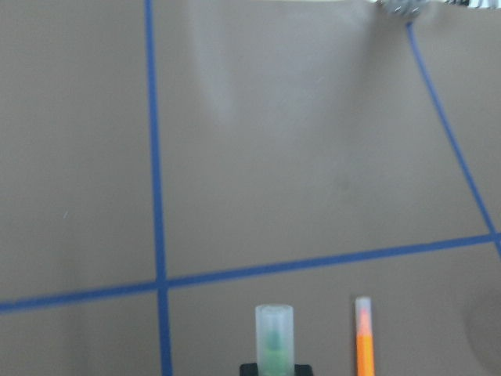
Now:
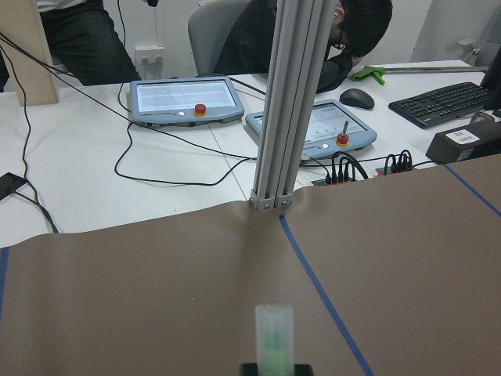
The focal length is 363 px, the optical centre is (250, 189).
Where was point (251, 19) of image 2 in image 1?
out of view
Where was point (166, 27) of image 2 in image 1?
out of view
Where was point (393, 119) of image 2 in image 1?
out of view
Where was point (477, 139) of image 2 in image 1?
out of view
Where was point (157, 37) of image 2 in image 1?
out of view
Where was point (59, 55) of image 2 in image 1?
out of view
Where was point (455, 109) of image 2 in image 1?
out of view
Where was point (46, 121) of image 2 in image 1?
out of view
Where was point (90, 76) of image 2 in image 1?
out of view
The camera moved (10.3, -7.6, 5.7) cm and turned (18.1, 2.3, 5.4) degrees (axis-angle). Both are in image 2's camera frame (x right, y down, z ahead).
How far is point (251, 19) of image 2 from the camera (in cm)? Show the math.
Same point in image 1: out of view, so can't triangulate
Depth ≈ 121.9 cm
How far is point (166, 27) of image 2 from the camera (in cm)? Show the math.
Same point in image 1: out of view, so can't triangulate
Depth ≈ 218.1 cm
